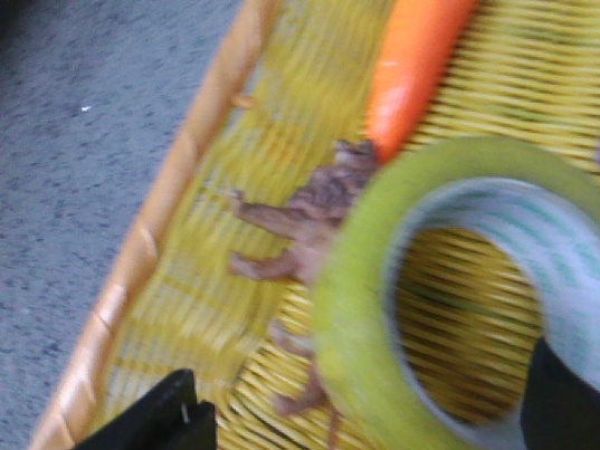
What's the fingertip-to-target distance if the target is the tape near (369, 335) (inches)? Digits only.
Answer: 1.7
